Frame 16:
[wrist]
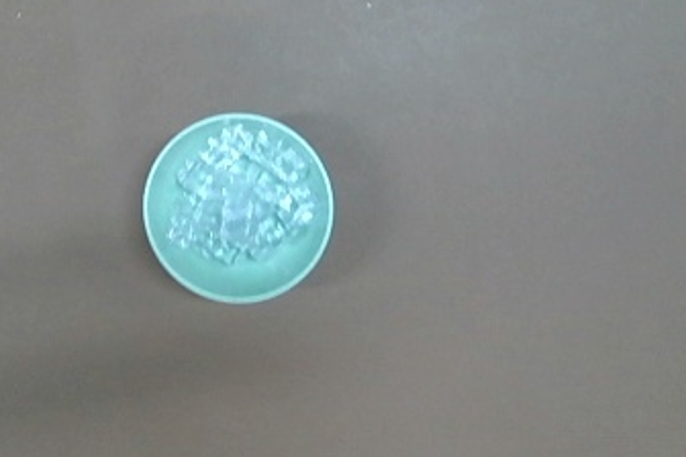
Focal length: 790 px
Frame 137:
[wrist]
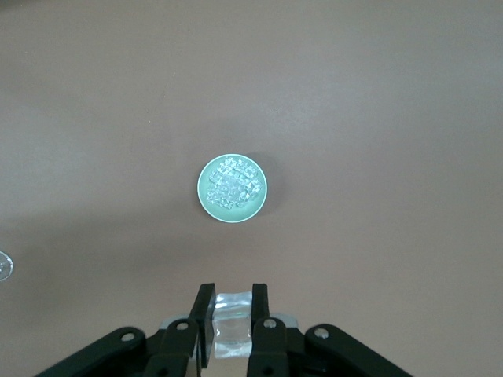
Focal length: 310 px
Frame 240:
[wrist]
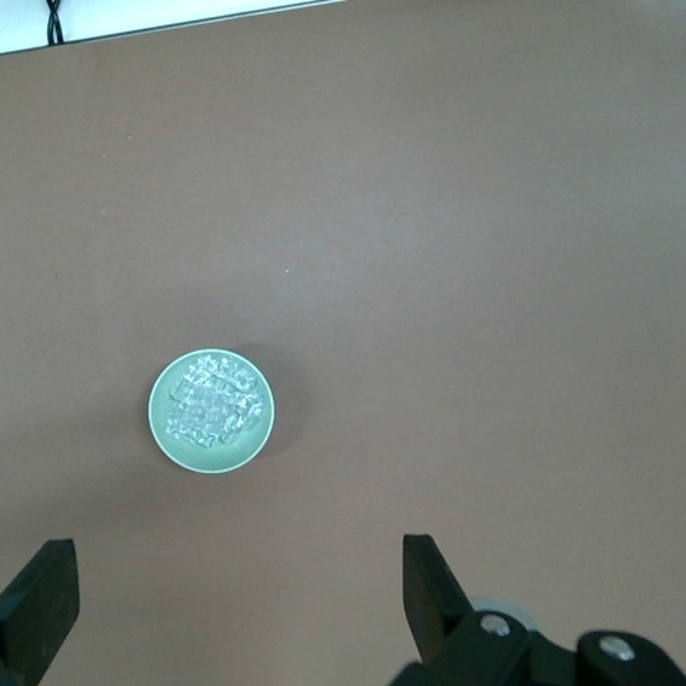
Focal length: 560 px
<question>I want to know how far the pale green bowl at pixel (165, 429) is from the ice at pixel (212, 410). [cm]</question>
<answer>~5.6 cm.</answer>
